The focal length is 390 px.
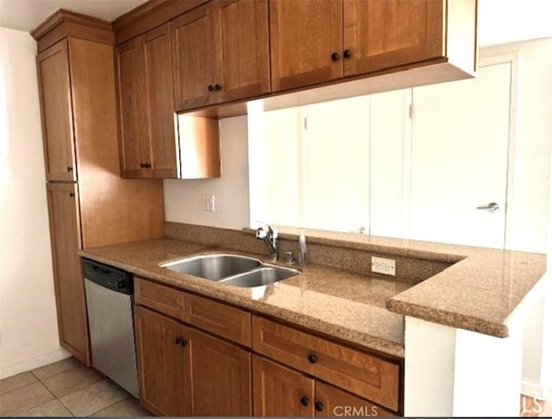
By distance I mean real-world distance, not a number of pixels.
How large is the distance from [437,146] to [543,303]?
1363mm

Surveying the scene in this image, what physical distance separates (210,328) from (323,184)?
237 centimetres

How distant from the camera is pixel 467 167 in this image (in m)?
3.06

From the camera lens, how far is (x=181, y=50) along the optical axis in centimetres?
221

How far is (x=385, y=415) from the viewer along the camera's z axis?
117 cm

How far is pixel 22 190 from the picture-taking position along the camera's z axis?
9.04 feet

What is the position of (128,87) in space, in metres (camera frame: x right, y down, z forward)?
(-0.98, -0.81, 2.61)

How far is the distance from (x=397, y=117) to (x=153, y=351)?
8.67 feet

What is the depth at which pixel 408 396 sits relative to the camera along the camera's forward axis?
1.10 m

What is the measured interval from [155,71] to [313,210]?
6.88 ft

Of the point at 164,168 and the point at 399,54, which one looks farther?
the point at 164,168

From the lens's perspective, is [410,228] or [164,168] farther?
[410,228]

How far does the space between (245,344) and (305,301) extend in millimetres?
328

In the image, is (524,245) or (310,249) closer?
(310,249)

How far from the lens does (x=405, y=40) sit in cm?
134

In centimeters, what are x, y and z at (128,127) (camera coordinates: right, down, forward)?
(-100, -56, 267)

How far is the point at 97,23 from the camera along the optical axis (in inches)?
101

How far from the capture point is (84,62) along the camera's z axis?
100 inches

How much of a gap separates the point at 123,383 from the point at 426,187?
266 cm

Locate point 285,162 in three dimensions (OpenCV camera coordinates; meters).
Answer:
(0.10, -0.47, 3.92)

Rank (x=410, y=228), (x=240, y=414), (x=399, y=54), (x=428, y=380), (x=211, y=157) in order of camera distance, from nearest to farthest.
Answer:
(x=428, y=380) → (x=399, y=54) → (x=240, y=414) → (x=211, y=157) → (x=410, y=228)

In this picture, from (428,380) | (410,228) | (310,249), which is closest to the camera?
(428,380)

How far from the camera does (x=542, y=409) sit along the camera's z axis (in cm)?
243
